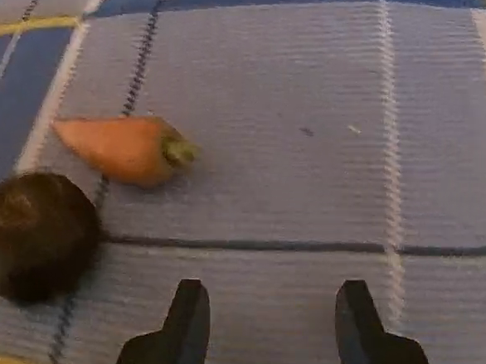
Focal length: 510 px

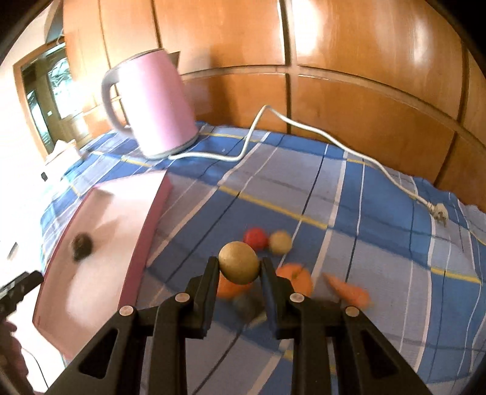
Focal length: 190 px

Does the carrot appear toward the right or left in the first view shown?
left
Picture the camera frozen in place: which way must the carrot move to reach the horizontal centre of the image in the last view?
left
